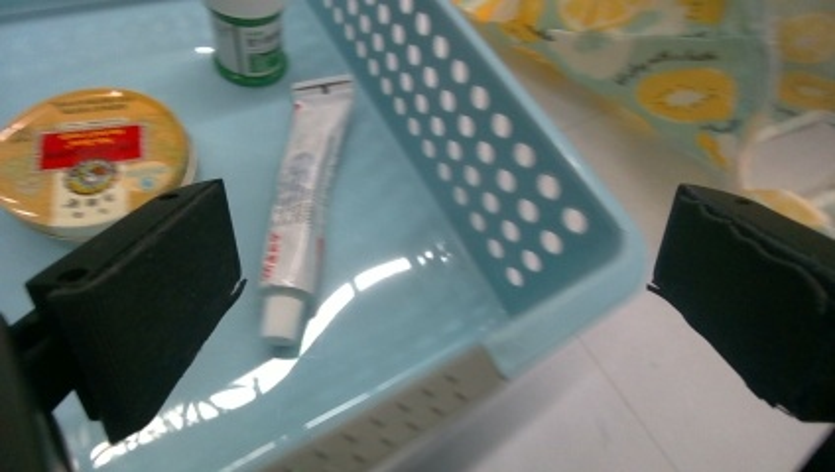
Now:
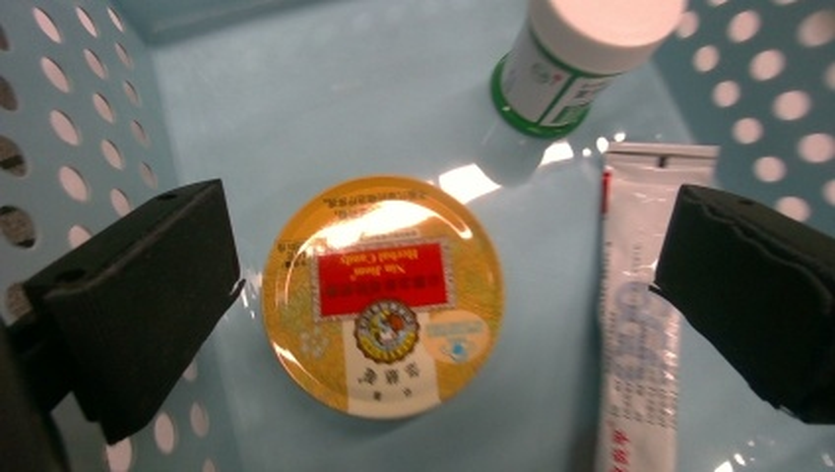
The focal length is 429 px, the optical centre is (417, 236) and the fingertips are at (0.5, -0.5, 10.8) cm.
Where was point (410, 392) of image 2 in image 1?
[106, 210]
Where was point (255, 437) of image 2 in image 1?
out of view
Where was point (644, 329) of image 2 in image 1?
[298, 175]
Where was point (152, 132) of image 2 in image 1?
out of view
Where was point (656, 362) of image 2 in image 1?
[303, 190]
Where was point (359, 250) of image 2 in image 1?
[75, 131]
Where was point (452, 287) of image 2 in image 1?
[146, 148]
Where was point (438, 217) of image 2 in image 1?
[140, 111]
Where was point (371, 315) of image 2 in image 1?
[79, 168]
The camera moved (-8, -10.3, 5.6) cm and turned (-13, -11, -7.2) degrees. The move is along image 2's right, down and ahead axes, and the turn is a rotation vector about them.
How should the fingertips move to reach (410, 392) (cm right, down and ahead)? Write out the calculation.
In image 1: (106, 210)
Lens distortion: small
Corrected for the turn = (106, 210) rotated by (13, 11, 7.2) degrees = (217, 86)
Shift in y = 86 - 392 = -306 px
Pixels from centre = 86 - 236 = -150 px
Depth = (focal length * move down - pixels from centre * move ahead) / shift = (429 * (-10.3) - (-150) * 5.6) / (-306) = (-4418.7 - (-840)) / (-306) = -3578.7 / (-306) = 11.7 cm
Right of the camera = (x - centre x) * depth / focal length = (410 - 417) * 11.7 / 429 = -0.2 cm
Down from the camera = (y - centre y) * depth / focal length = (392 - 236) * 11.7 / 429 = 4.3 cm
Offset = (right, down, depth) - fingertips = (-0.2, 4.3, 11.7) - (0.5, -0.5, 10.8) = (-0.7, 4.8, 0.9) cm
Would closing now pinch that exact spot? no
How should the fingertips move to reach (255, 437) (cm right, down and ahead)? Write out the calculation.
In image 1: out of view, so can't triangulate
Estimated depth ≈ 13.2 cm
Right of the camera = (x - centre x) * depth / focal length = (255 - 417) * 13.2 / 429 = -5.0 cm
Down from the camera = (y - centre y) * depth / focal length = (437 - 236) * 13.2 / 429 = 6.2 cm
Offset = (right, down, depth) - fingertips = (-5.0, 6.2, 13.2) - (0.5, -0.5, 10.8) = (-5.5, 6.7, 2.4) cm
Would closing now pinch that exact spot? no
